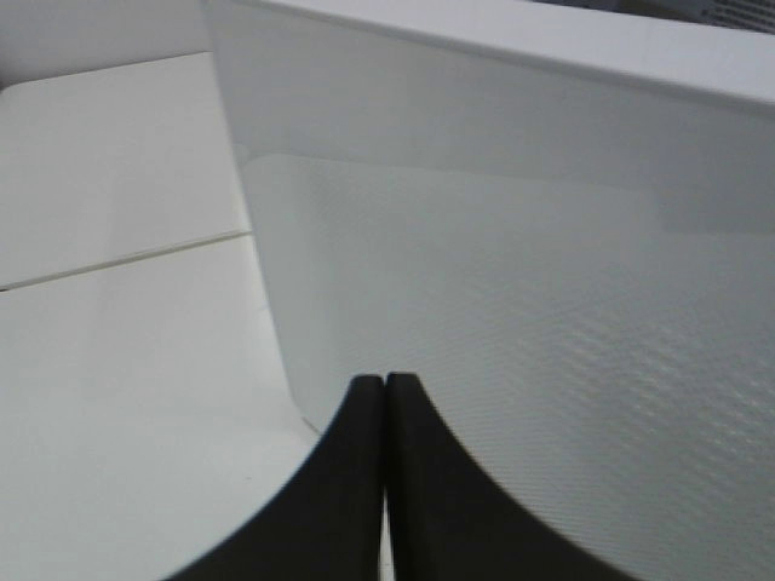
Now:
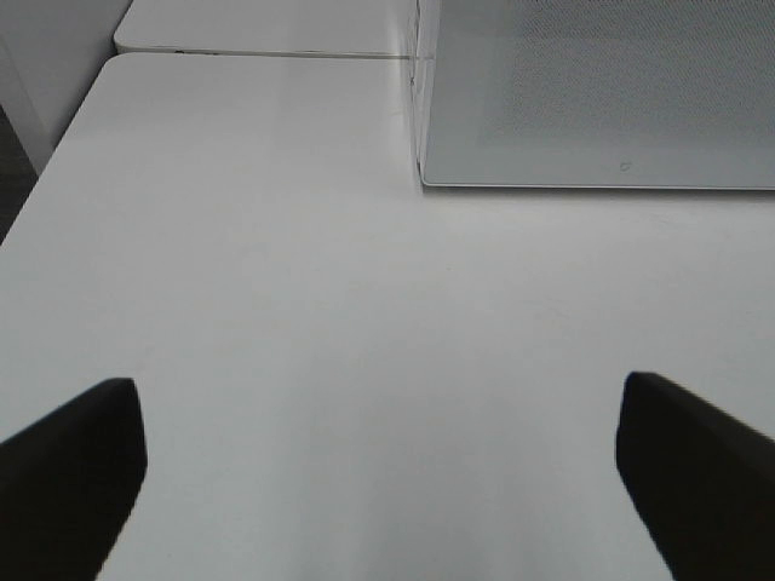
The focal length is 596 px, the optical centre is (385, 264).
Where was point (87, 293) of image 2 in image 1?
out of view
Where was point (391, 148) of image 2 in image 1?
[265, 363]
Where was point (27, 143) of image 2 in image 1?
out of view
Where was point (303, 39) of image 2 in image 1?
[127, 239]
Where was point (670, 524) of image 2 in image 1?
on the gripper
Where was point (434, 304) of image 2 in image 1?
out of view
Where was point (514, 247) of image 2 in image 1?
hidden
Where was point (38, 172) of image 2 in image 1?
out of view
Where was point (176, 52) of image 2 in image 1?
out of view
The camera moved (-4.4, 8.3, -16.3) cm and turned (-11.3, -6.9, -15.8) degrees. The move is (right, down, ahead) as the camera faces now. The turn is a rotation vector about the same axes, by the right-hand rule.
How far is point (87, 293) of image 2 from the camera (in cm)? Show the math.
Same point in image 1: out of view, so can't triangulate
Depth by eye: about 46.7 cm
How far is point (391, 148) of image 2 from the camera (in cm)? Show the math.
Same point in image 1: (265, 363)
Lens distortion: small
Corrected for the turn = (265, 363) rotated by (11.3, 6.9, 15.8) degrees = (332, 220)
Shift in y = 220 - 148 = 72 px
Pixels from centre = 220 - 264 = -44 px
Depth = (focal length * move down - pixels from centre * move ahead) / shift = (596 * 8.3 - (-44) * (-16.3)) / 72 = (4946.8 - 717.2) / 72 = 4229.6 / 72 = 58.7 cm
